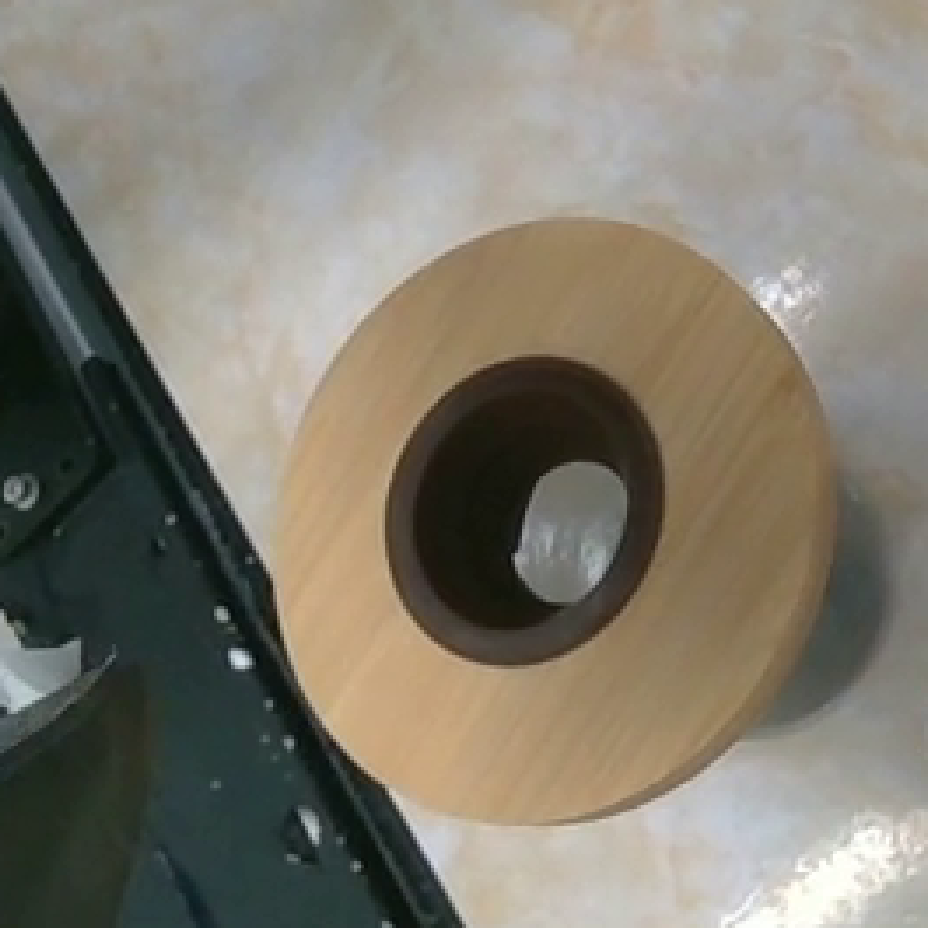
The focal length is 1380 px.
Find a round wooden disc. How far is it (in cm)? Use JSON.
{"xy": [551, 344], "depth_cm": 27.1}
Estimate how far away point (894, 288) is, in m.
0.392
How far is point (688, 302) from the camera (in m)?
0.259
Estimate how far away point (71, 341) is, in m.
0.536
